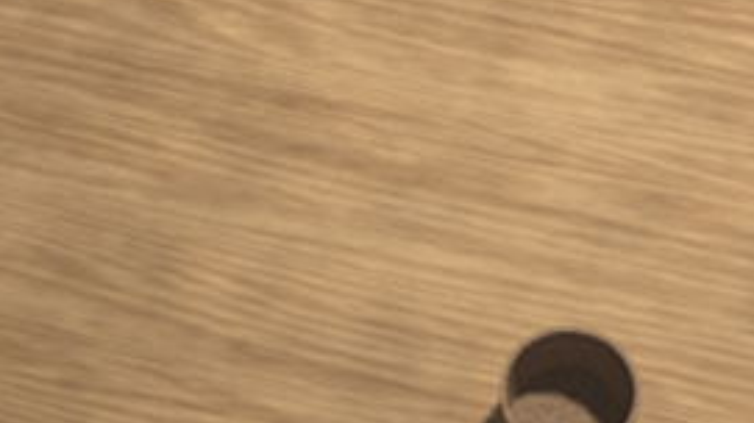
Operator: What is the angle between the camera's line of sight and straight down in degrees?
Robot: 31 deg.
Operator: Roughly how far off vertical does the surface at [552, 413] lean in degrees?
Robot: 90 deg.
